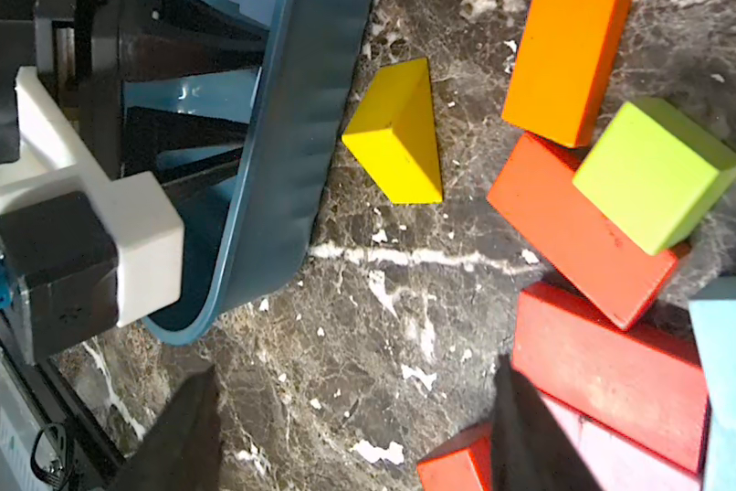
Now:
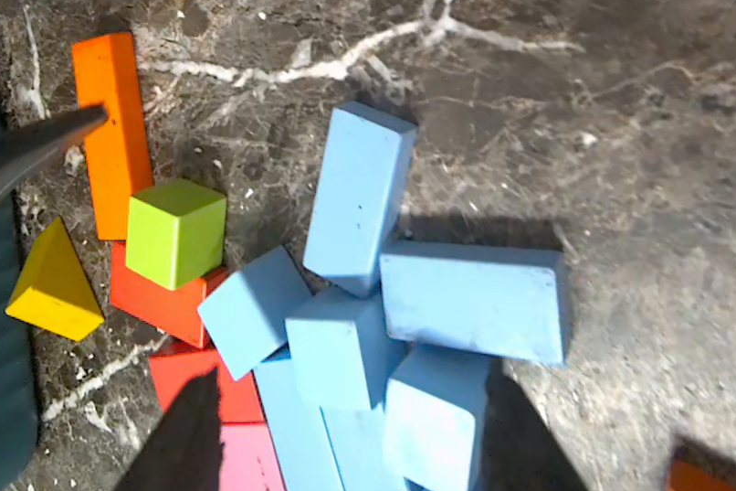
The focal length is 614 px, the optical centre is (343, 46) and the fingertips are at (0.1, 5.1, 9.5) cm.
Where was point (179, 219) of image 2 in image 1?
[714, 174]
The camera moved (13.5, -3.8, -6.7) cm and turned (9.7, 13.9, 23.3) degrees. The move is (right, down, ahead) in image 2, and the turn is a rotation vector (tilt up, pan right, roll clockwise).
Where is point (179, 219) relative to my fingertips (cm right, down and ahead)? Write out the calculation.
Match in image 1: (714, 174)
Lens distortion: small
With the camera's turn undone = (714, 174) rotated by (-9.7, -13.9, -23.3) degrees = (581, 145)
Disparity in x = 581 - 179 = 402 px
Pixels from centre = 581 - 343 = 238 px
Depth = (focal length · move right - pixels from centre · move ahead) / disparity = (614 · 13.5 - 238 · (-6.7)) / 402 = (8289 - (-1594.6)) / 402 = 9883.6 / 402 = 24.6 cm
Right of the camera ≈ -6.6 cm
Down from the camera ≈ 6.4 cm
From the fingertips = (right, down, depth) - fingertips = (-6.6, 6.4, 24.6) - (0.1, 5.1, 9.5) = (-6.7, 1.3, 15.1) cm
Between the fingers? no
